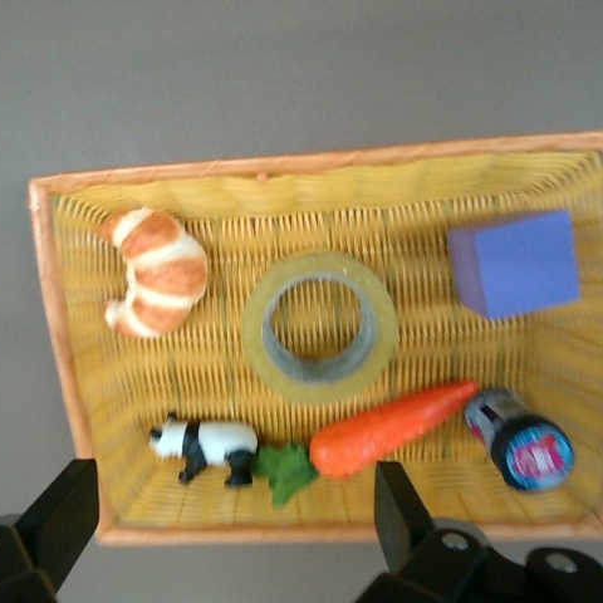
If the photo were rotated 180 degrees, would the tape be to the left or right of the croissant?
left
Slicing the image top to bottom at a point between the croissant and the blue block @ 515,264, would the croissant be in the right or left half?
left
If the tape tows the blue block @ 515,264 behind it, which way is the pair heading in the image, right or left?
left
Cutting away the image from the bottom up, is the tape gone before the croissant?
yes
